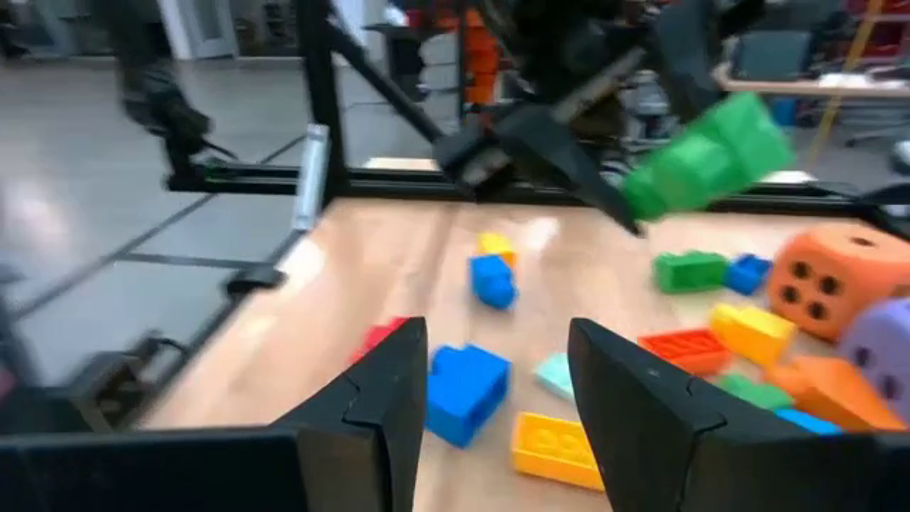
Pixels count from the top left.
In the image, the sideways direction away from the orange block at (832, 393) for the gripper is left.
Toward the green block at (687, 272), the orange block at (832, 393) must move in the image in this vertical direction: up.
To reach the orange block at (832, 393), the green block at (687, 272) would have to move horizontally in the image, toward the right.
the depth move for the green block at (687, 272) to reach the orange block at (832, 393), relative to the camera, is closer
